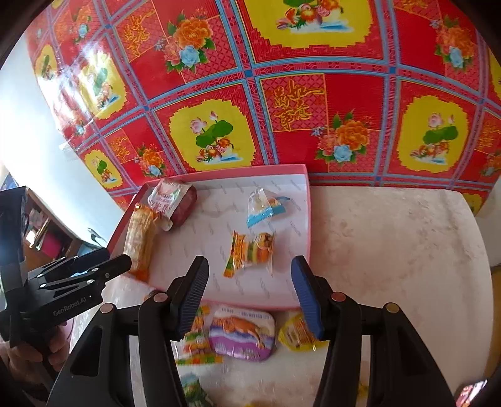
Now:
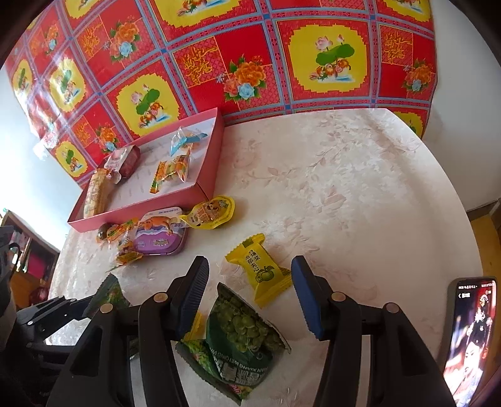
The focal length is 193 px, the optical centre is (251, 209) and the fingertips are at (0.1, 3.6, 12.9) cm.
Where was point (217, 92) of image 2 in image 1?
[309, 146]
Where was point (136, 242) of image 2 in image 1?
[213, 342]
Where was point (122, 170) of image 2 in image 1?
[174, 215]
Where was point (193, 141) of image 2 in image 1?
[278, 212]
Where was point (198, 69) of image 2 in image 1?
[293, 113]
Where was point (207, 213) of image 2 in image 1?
[307, 334]
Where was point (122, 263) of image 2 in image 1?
[196, 361]
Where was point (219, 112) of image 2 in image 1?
[306, 171]
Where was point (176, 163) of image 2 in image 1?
[261, 249]
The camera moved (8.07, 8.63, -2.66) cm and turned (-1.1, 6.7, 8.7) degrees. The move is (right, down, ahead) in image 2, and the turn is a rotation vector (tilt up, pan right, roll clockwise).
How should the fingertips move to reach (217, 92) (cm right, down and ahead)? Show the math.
Match in image 1: (309, 146)
Lens distortion: too large to triangulate
Depth ≈ 24.4 cm
Right of the camera ≈ -4.9 cm
Down from the camera ≈ -17.2 cm
Offset = (right, down, depth) - fingertips = (-4.9, -17.2, 24.4) - (0.1, 3.6, 12.9) = (-5.0, -20.8, 11.5) cm
Between the fingers? no
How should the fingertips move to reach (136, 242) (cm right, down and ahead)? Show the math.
Match in image 1: (213, 342)
Lens distortion: too large to triangulate
Depth ≈ 16.2 cm
Right of the camera ≈ -11.1 cm
Down from the camera ≈ 3.2 cm
Offset = (right, down, depth) - fingertips = (-11.1, 3.2, 16.2) - (0.1, 3.6, 12.9) = (-11.2, -0.4, 3.3) cm
Between the fingers? no
